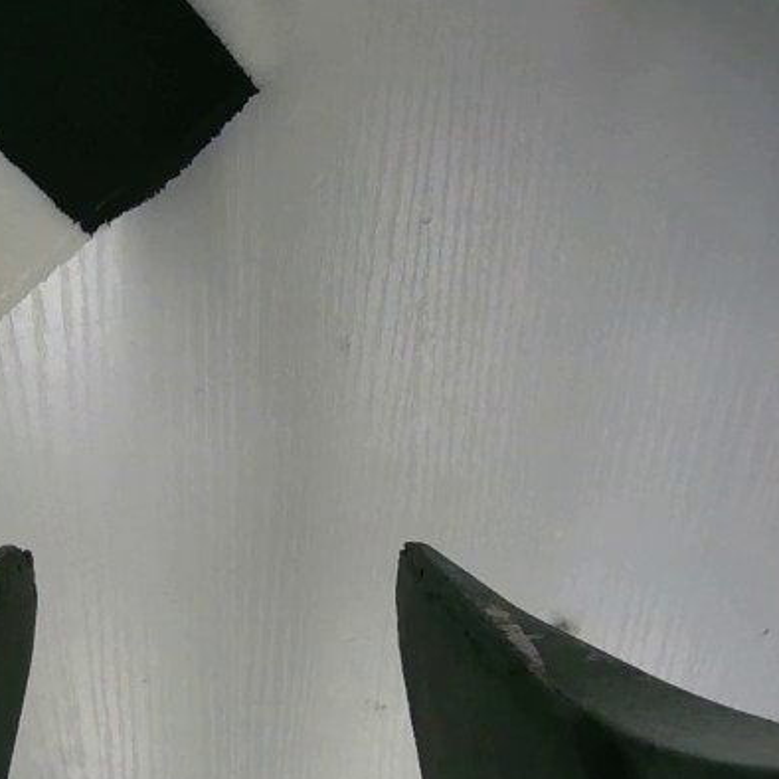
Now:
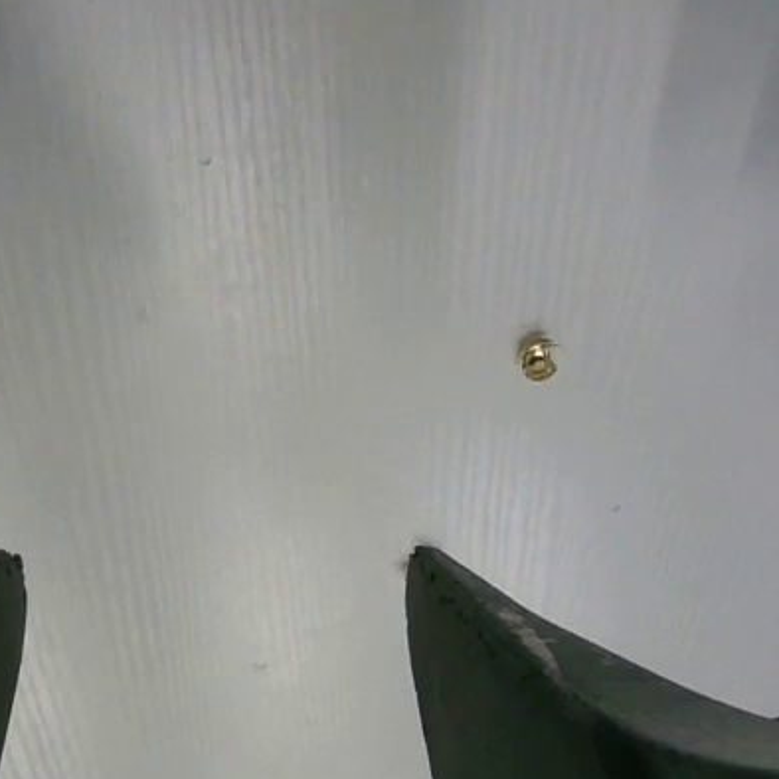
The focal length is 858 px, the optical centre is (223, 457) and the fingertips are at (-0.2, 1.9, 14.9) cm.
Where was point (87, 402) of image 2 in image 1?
[280, 411]
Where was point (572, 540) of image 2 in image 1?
[713, 654]
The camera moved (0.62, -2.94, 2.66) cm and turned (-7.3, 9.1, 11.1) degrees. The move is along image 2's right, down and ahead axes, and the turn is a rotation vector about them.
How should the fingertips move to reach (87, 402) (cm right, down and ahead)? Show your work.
Match in image 1: (280, 411)
Lens distortion: small
With the camera's turn undone = (280, 411) rotated by (7.3, -9.1, -11.1) degrees = (123, 303)
Shift in y = 303 − 402 = -99 px
Pixels from centre = 303 − 457 = -154 px
Depth = (focal length × move down − pixels from centre × move ahead) ÷ shift = (858 × (-2.94) − (-154) × 2.66) ÷ (-99) = (-2522.52 − (-409.64)) ÷ (-99) = -2112.88 ÷ (-99) = 21.3 cm
Right of the camera = (x − centre x) × depth ÷ focal length = (87 − 223) × 21.3 ÷ 858 = -3.4 cm
Down from the camera = (y − centre y) × depth ÷ focal length = (402 − 457) × 21.3 ÷ 858 = -1.4 cm
From the fingertips = (right, down, depth) − fingertips = (-3.4, -1.4, 21.3) − (-0.2, 1.9, 14.9) = (-3.2, -3.3, 6.4) cm
Between the fingers? no
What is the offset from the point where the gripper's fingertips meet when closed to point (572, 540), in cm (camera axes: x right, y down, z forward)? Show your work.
Match in image 1: (713, 654)
Lens distortion: small
With the camera's turn undone = (713, 654) rotated by (7.3, -9.1, -11.1) degrees = (557, 456)
Shift in y = 456 − 540 = -84 px
Pixels from centre = 456 − 457 = -1 px
Depth = (focal length × move down − pixels from centre × move ahead) ÷ shift = (858 × (-2.94) − (-1) × 2.66) ÷ (-84) = (-2522.52 − (-2.66)) ÷ (-84) = -2519.86 ÷ (-84) = 30.0 cm
Right of the camera = (x − centre x) × depth ÷ focal length = (572 − 223) × 30.0 ÷ 858 = 12.2 cm
Down from the camera = (y − centre y) × depth ÷ focal length = (540 − 457) × 30.0 ÷ 858 = 2.9 cm
From the fingertips = (right, down, depth) − fingertips = (12.2, 2.9, 30.0) − (-0.2, 1.9, 14.9) = (12.4, 1.0, 15.1) cm
Between the fingers? no
